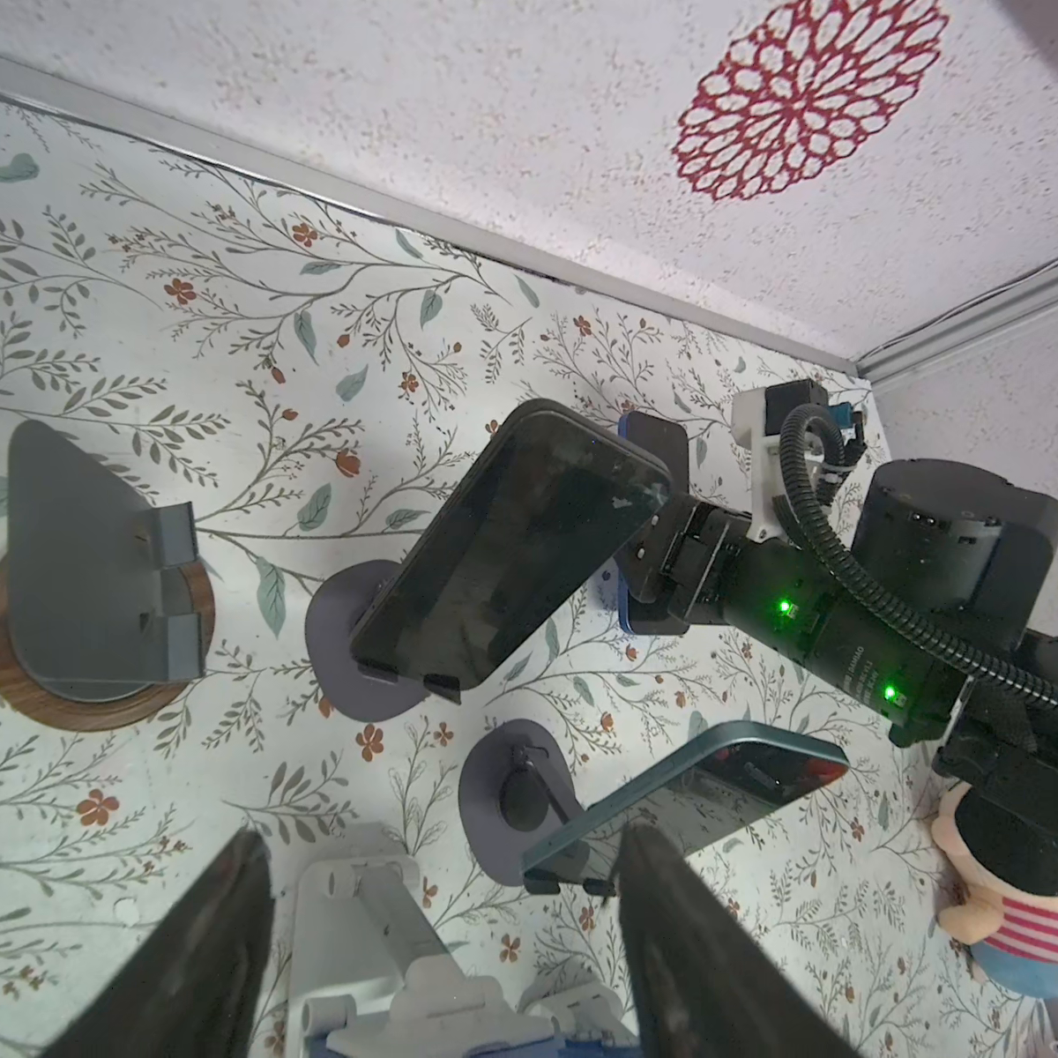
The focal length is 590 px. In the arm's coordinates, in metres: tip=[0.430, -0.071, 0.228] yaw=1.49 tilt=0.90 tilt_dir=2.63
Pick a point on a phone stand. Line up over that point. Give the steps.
Phone stand: at (517, 799)
Where the gripper would land: (224, 783)
Offset right in the image: about 0.167 m
Offset up in the image: about -0.014 m
Image right, in the arm's axes = (cos(yaw), sin(yaw)) = (cos(1.49), sin(1.49)) = (0.081, 0.997)
Image up, in the arm's axes = (-sin(yaw), cos(yaw)) = (-0.997, 0.081)
Move = offset right * image right + offset up * image up = 0.167 * (0.081, 0.997) + (-0.014) * (-0.997, 0.081) = (0.027, 0.165) m
Target = tip + move = (0.430, -0.071) + (0.027, 0.165) = (0.457, 0.094) m
Length of the move = sqrt(0.027^2 + 0.165^2) = 0.167 m
Lined up to begin with (within 0.02 m)? 0.167 >= 0.02, so no
